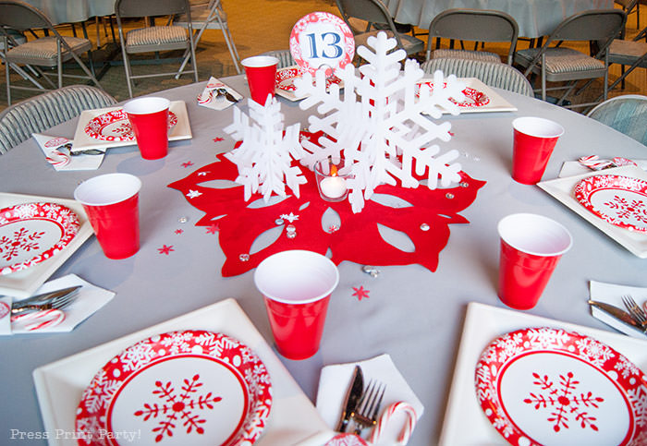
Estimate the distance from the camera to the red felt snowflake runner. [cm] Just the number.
94.9
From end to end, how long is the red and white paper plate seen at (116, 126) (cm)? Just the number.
19.3
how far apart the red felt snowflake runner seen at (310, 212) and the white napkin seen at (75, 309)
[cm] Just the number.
38.5
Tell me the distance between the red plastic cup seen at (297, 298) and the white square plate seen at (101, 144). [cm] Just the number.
62.6
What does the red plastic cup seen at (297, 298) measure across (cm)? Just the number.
7.9
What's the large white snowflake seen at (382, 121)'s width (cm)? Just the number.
28.4
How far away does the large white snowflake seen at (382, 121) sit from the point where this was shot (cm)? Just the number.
88.8
